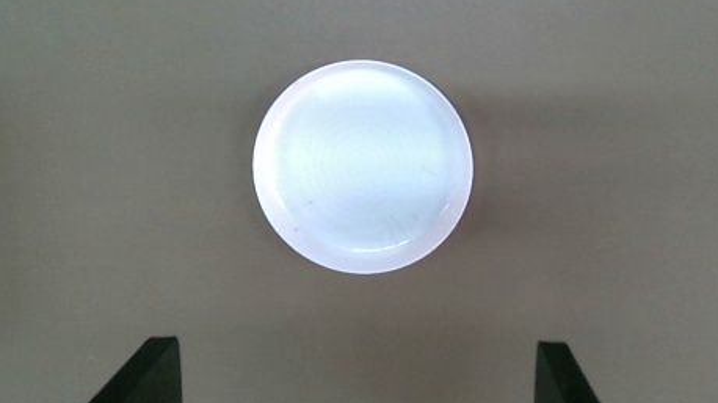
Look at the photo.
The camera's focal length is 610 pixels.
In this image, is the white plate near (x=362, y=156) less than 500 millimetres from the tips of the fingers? Yes.
